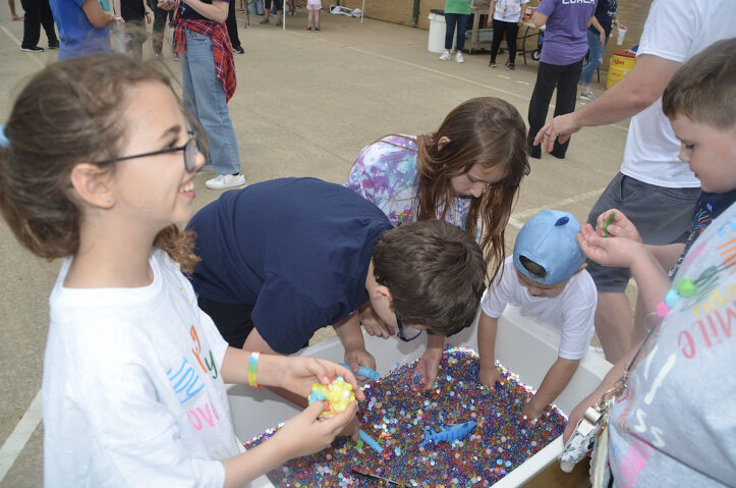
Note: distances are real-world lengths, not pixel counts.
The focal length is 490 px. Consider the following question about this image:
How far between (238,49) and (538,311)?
273 inches

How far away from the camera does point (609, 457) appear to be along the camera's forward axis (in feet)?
2.98

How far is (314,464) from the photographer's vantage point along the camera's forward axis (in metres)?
1.62

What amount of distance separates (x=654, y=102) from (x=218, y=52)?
2.47 m

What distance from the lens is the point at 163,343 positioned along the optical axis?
85 cm

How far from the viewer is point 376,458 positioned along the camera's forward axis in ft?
5.51

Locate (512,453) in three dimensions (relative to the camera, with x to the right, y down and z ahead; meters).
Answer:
(0.50, 0.73, 1.72)

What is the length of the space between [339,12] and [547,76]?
961cm

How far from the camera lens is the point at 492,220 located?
1.77 metres

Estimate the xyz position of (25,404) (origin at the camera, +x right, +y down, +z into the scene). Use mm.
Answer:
(-1246, 586, 1801)

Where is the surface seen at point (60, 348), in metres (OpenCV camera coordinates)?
(-0.46, 0.16, 0.74)

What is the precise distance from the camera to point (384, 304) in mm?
1282

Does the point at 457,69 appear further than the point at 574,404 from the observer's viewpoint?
Yes

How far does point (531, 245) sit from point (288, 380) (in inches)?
32.5

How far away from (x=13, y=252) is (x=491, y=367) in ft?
8.35

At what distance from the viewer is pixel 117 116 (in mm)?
749

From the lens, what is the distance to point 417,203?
1.80 m

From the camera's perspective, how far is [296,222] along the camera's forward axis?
4.19 feet

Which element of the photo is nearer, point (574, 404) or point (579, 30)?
point (574, 404)

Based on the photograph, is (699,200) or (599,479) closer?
(599,479)

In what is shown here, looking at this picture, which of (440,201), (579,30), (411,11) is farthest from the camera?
(411,11)

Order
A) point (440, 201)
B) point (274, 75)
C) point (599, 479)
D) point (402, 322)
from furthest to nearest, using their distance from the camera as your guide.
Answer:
point (274, 75) → point (440, 201) → point (402, 322) → point (599, 479)

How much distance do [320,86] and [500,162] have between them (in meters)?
4.99
